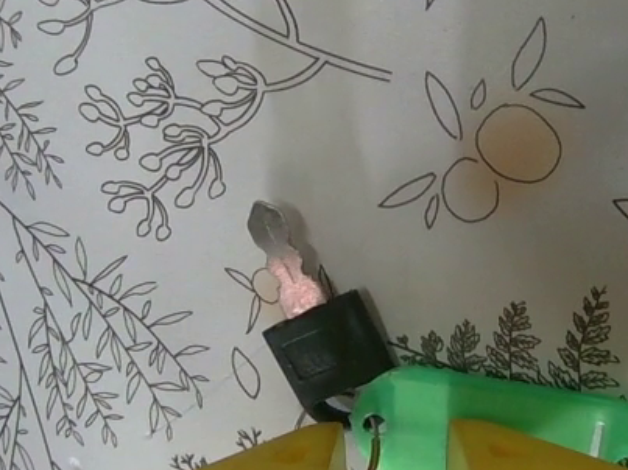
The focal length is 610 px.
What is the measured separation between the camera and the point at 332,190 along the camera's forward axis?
0.100 meters

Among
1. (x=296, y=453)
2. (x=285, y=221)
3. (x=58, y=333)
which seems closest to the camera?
(x=296, y=453)

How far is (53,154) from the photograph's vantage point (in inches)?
4.73

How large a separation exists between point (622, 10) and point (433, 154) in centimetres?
3.4

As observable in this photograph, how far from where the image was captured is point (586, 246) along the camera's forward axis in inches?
3.36

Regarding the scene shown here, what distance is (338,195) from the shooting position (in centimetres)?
9.9

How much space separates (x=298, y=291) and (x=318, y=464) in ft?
0.108

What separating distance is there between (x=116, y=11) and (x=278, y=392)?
0.073 meters

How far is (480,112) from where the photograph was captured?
89 mm

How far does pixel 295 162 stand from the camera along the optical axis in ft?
0.333

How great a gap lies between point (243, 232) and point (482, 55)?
0.049 meters

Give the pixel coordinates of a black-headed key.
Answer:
(329,347)

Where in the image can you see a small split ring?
[376, 458]

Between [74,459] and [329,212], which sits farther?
[74,459]

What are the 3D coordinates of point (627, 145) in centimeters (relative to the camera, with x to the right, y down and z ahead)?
(4.5, -1.3, 8.1)

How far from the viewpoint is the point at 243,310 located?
109mm

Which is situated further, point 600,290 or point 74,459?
point 74,459

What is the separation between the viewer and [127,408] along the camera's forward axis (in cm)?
12.1

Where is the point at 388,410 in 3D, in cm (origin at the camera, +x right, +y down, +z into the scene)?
(1.2, 2.8, 9.6)
